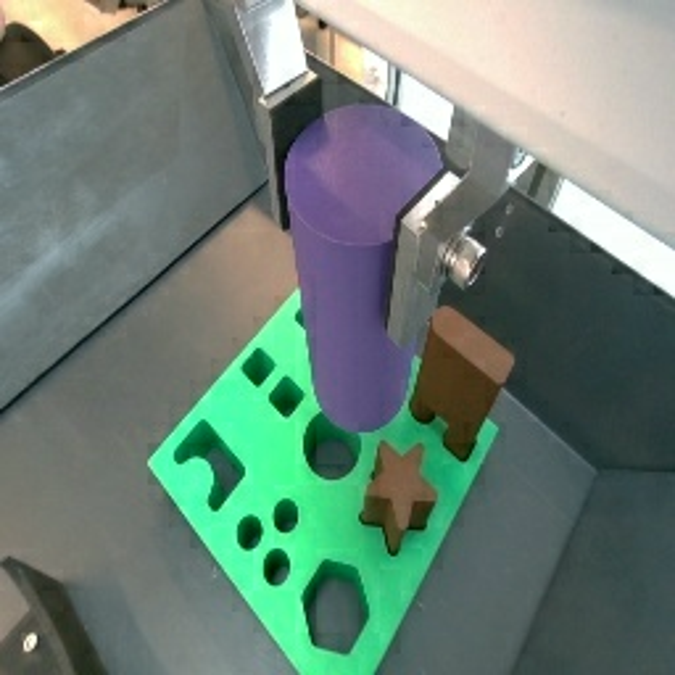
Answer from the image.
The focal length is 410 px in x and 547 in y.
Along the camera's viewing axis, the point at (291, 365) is 16.2 inches out.
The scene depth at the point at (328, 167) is 5.1 inches.
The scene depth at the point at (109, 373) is 18.3 inches.
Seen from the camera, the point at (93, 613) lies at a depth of 14.2 inches.
